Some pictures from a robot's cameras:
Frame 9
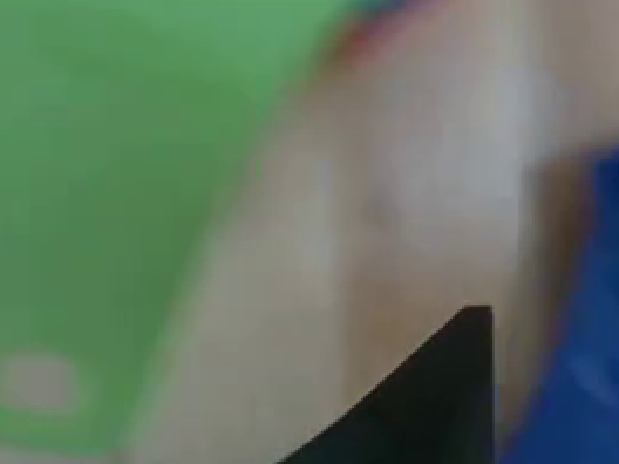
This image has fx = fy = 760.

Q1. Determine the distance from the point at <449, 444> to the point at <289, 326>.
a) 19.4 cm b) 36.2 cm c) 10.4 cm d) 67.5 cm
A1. c)

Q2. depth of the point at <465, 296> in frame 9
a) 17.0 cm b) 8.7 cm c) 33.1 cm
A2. a)

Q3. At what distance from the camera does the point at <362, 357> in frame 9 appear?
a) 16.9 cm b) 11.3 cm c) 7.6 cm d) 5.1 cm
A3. a)

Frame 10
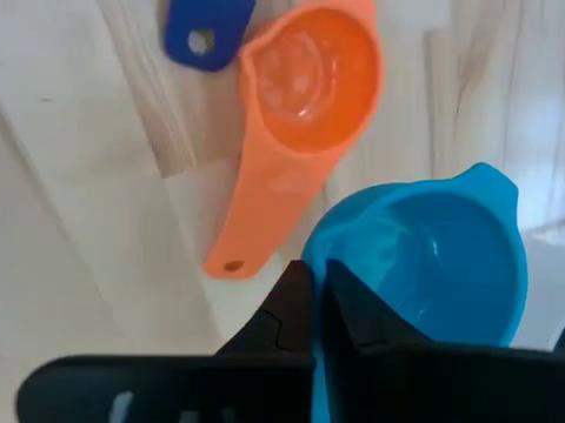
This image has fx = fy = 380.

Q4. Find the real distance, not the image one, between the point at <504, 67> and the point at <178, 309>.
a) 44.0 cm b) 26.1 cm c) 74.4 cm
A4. b)

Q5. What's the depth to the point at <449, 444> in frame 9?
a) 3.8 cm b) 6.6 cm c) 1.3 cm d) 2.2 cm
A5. b)

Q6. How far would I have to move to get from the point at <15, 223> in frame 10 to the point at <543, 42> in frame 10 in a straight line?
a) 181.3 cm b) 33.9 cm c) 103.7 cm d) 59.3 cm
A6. b)

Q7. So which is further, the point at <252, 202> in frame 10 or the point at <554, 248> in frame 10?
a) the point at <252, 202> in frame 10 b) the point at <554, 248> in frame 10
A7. b)

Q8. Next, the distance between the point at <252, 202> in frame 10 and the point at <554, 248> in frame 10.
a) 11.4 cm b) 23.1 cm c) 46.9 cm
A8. b)

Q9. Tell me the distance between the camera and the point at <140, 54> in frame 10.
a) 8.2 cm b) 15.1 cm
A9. b)

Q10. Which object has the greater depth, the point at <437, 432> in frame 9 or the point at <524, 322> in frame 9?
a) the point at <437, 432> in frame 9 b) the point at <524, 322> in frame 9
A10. b)

